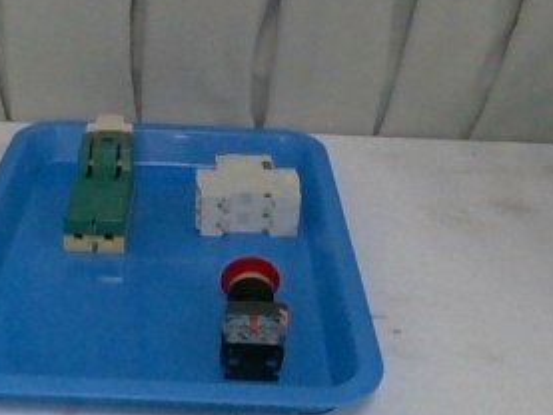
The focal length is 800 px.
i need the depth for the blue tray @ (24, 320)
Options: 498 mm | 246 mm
498 mm
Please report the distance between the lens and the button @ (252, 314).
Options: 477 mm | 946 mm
477 mm
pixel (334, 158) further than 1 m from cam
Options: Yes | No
No
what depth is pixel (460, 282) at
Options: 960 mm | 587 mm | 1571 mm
587 mm
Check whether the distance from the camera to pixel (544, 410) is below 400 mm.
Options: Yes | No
No
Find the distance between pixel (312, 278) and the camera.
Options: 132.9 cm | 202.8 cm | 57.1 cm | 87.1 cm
57.1 cm
